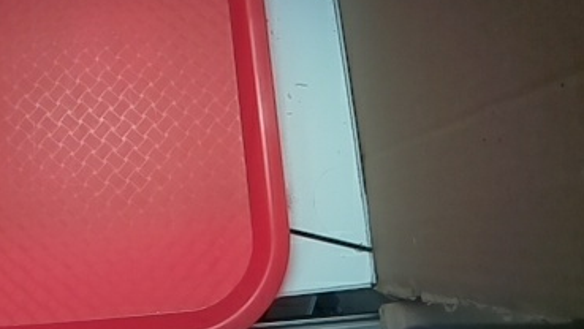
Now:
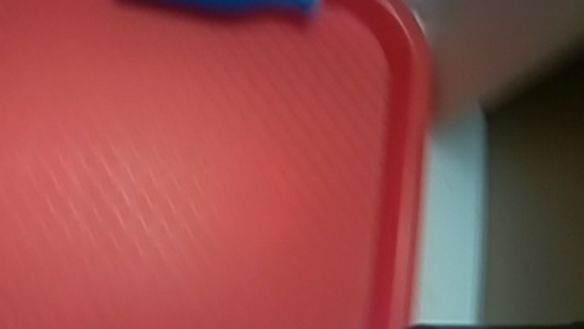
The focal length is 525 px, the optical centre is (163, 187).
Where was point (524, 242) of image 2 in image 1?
[364, 12]
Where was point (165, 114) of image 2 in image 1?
[23, 1]
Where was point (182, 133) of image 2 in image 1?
[42, 13]
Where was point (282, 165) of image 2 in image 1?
[136, 13]
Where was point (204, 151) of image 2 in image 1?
[65, 22]
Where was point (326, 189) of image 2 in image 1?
[181, 22]
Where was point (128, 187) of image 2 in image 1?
[9, 73]
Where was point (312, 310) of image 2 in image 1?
[195, 130]
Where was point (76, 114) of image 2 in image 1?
out of view
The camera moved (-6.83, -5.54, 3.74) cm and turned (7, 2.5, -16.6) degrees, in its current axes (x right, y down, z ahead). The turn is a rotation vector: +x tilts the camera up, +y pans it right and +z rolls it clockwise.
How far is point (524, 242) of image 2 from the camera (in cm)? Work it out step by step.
Match in image 1: (364, 12)
Lens distortion: too large to triangulate
Depth ≈ 25.5 cm
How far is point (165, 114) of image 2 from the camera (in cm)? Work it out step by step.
Match in image 1: (23, 1)
Lens distortion: small
Corrected for the turn = (23, 1) rotated by (-7, -2.5, 16.6) degrees = (53, 34)
Parallax in x = 53 − 165 = -112 px
Pixels from centre = 53 − 163 = -110 px
Depth = (focal length × move right − pixels from centre × move ahead) ÷ parallax = (525 × (-6.83) − (-110) × 3.74) ÷ (-112) = (-3585.75 − (-411.4)) ÷ (-112) = -3174.35 ÷ (-112) = 28.3 cm
